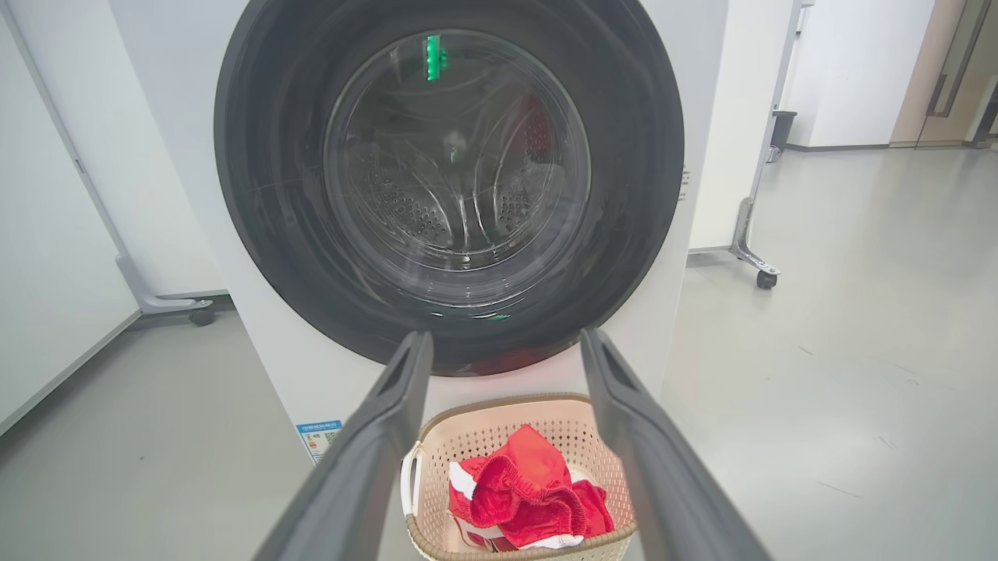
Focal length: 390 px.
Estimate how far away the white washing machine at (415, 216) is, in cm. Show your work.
True size ≈ 53.5 cm
Endpoints: (198, 216), (691, 216)
Size in the image = 691 − 198 = 493 px
Depth = focal length × true size / size in the image = 390 × 53.5 / 493 = 42.3 cm
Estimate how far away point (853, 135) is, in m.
2.63
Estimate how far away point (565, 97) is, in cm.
37.7
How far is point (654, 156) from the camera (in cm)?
37.8
